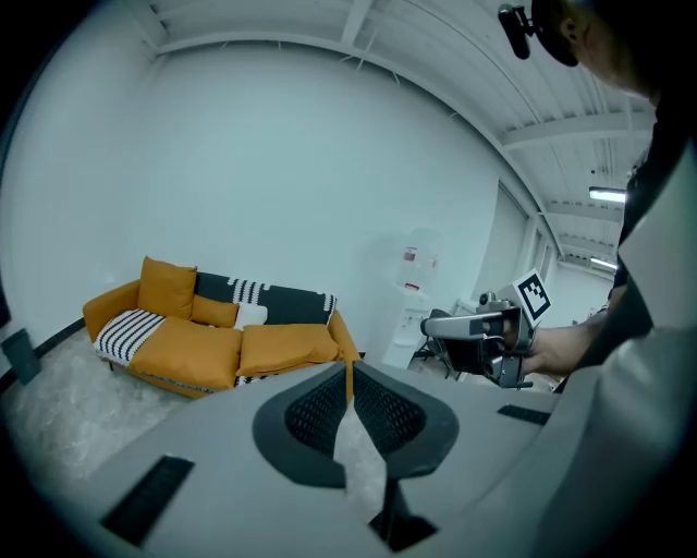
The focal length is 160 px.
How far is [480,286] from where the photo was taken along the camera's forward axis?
1876mm

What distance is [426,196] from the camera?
1.299 m

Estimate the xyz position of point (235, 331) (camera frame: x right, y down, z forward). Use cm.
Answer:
(-61.4, 28.0, 78.0)

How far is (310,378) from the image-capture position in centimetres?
7.7

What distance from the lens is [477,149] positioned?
129.6 cm

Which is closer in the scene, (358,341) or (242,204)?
(242,204)

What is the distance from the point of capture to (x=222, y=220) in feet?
3.179

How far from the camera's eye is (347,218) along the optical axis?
3.920 ft

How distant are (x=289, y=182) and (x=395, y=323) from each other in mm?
1283

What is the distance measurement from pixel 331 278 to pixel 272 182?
0.833 meters

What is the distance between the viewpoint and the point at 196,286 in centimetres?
94.5

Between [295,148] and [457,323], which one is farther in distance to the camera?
[295,148]

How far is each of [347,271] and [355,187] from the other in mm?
654

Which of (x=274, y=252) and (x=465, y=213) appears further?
(x=465, y=213)

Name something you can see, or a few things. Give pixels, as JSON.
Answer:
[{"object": "sofa", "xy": [217, 326]}]

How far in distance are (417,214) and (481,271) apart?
1.336 m

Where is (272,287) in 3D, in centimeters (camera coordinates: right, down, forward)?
(-55.1, 4.6, 114.4)

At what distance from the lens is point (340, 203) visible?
45.28 inches
